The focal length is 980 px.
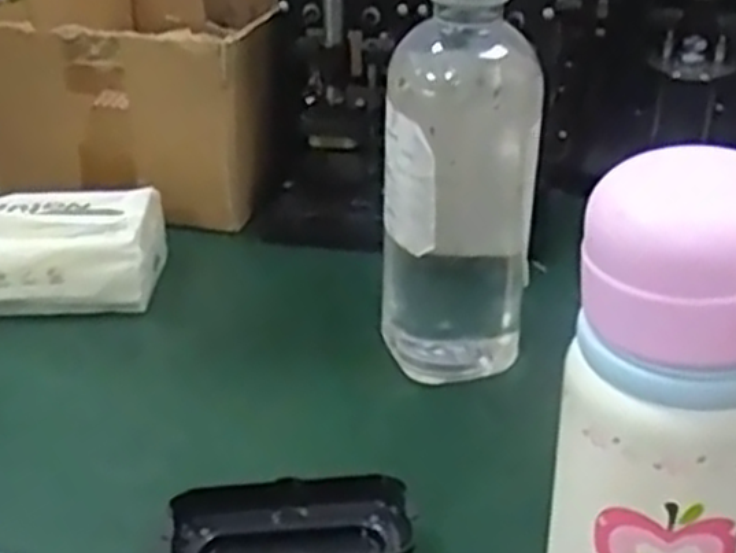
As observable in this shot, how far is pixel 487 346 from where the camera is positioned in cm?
58.9

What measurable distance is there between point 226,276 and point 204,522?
0.876 ft

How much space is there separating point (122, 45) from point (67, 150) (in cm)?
9.8

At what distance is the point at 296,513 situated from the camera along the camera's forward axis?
0.46 meters

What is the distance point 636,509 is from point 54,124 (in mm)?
541

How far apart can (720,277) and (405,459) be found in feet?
0.85

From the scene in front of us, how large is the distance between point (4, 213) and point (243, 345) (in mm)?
193

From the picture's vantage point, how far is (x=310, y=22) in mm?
709

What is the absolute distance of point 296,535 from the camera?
0.47m

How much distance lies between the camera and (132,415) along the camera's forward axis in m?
0.55

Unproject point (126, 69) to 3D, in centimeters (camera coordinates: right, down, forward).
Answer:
(-17.3, -14.9, 69.6)

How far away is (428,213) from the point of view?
511 mm

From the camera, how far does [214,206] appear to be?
2.349 feet

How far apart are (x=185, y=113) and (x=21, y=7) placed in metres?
0.22

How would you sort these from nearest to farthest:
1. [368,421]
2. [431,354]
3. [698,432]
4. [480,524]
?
[698,432]
[480,524]
[368,421]
[431,354]

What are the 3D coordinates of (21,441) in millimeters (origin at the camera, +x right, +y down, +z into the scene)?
(-194, 92, 543)

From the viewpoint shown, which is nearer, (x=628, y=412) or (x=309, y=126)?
(x=628, y=412)

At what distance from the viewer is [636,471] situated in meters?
0.33

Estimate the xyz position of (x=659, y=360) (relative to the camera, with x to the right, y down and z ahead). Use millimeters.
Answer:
(91, 26, 310)

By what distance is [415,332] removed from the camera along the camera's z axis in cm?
61.0

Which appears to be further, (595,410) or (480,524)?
(480,524)

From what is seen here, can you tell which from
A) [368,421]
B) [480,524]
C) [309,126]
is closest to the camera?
[480,524]

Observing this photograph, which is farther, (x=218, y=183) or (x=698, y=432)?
(x=218, y=183)
